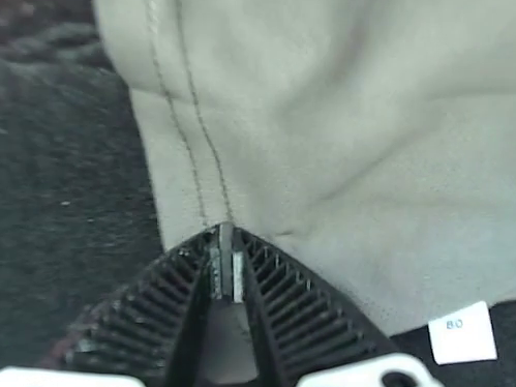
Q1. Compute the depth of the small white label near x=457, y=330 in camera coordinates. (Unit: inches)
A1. 6.4 in

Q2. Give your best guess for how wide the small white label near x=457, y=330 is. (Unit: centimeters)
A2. 2.1 cm

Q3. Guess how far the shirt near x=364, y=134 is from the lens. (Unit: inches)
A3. 5.6 in

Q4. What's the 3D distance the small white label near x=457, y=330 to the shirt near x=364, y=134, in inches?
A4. 3.1 in

